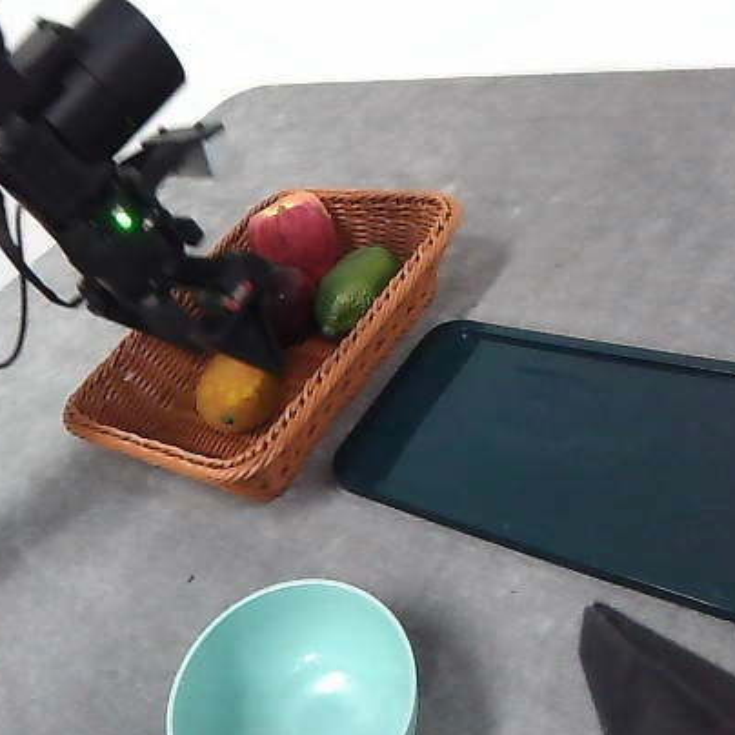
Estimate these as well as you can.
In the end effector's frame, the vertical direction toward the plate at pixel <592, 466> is down.
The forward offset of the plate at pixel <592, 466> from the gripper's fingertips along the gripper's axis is 0.325 metres.
